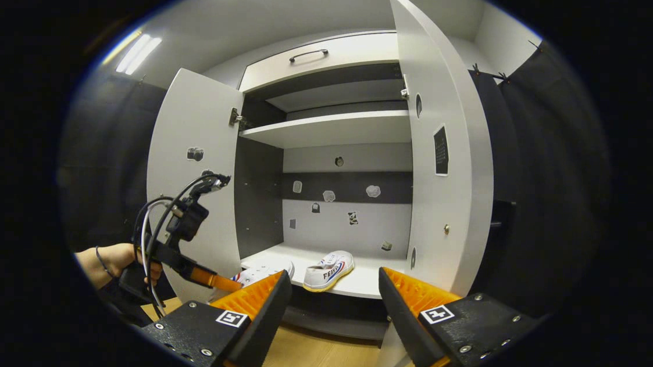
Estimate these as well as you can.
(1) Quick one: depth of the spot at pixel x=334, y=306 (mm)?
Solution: 500 mm.
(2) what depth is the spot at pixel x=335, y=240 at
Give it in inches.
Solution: 25.8 in.
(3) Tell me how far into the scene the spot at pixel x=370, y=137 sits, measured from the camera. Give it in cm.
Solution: 54.3 cm.
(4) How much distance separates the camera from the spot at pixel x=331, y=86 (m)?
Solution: 0.502 m.
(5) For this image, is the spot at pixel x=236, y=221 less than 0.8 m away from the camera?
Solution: Yes.
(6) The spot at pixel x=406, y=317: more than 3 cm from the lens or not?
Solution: Yes.
